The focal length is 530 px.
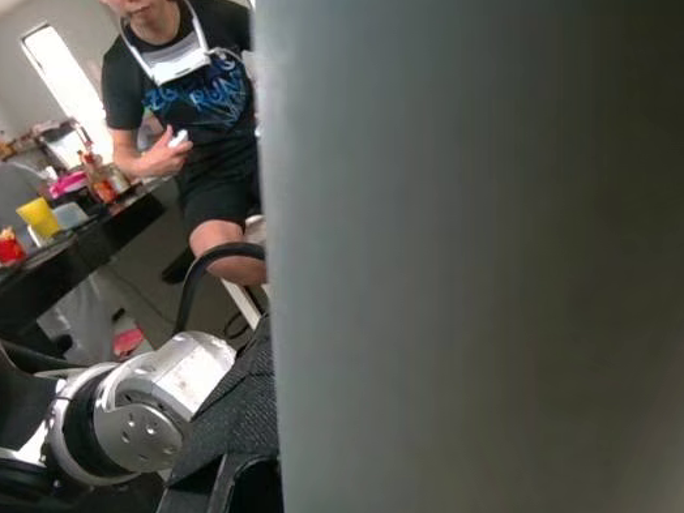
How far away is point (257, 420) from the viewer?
0.069 m

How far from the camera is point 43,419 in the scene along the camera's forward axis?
0.301m

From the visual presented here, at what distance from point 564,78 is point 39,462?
34.3 cm

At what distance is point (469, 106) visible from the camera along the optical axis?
0.128 ft

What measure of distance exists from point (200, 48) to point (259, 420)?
140.7 cm

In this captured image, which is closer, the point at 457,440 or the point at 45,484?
the point at 457,440

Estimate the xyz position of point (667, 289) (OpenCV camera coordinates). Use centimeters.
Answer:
(2.7, 0.3, 4.2)

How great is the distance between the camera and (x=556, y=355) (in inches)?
1.76

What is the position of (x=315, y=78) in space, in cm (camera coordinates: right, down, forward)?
(-0.2, -1.5, 4.4)

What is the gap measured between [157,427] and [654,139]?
259 mm

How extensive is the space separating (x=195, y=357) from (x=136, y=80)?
125.2 centimetres

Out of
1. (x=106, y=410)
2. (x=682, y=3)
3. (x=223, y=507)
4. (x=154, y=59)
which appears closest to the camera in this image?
(x=682, y=3)

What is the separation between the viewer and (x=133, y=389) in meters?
0.259

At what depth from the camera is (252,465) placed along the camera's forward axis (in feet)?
0.214

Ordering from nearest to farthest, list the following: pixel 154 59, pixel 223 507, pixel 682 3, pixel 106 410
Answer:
pixel 682 3, pixel 223 507, pixel 106 410, pixel 154 59

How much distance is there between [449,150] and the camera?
0.133 ft

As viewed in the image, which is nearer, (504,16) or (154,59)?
(504,16)

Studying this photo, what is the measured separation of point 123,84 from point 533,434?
1.468 m

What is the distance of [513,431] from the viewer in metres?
0.050

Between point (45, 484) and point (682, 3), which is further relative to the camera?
point (45, 484)

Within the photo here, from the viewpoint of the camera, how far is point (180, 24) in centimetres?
130.6

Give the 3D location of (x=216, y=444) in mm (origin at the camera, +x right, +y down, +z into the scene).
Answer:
(-16, 24, 68)

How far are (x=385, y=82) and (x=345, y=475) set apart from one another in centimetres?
4.3
